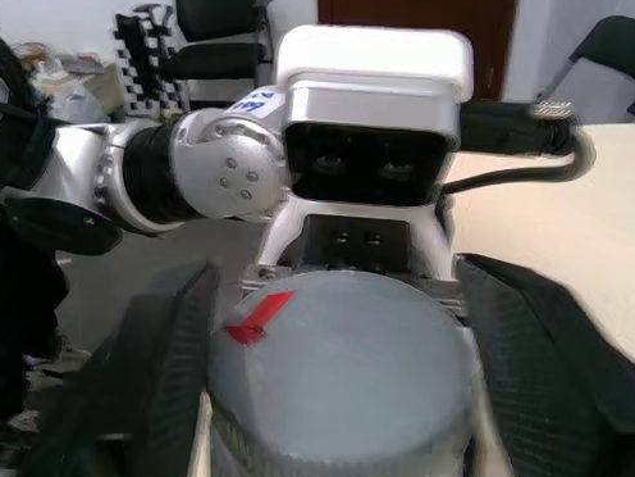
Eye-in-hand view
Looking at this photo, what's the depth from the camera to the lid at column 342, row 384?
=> 8 cm.
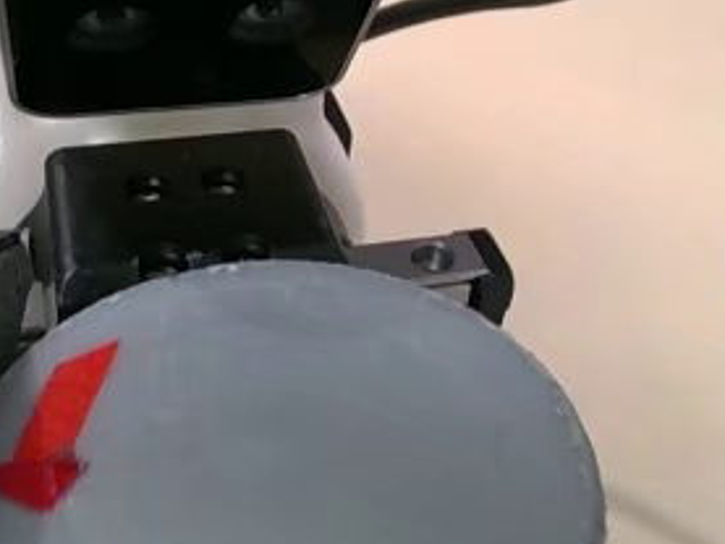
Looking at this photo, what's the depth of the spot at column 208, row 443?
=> 8 cm.
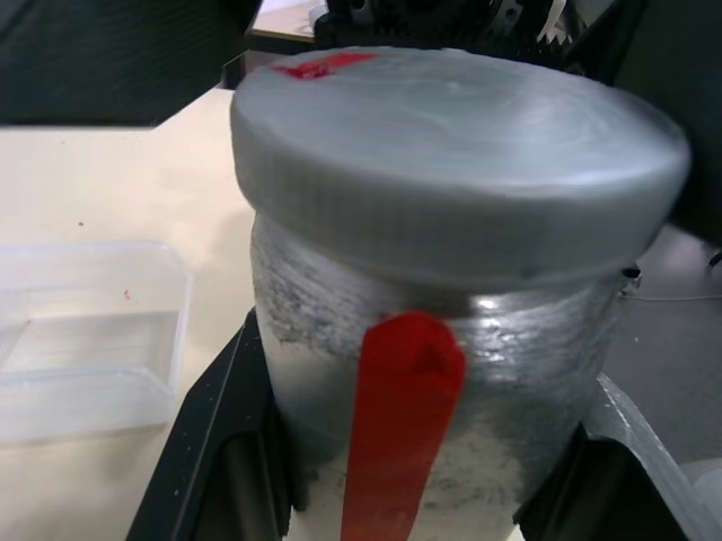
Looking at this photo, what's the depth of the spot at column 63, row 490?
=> 19 cm.
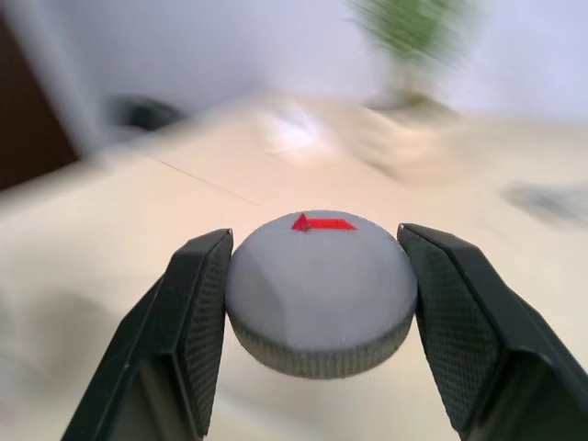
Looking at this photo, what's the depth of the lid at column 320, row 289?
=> 8 cm.
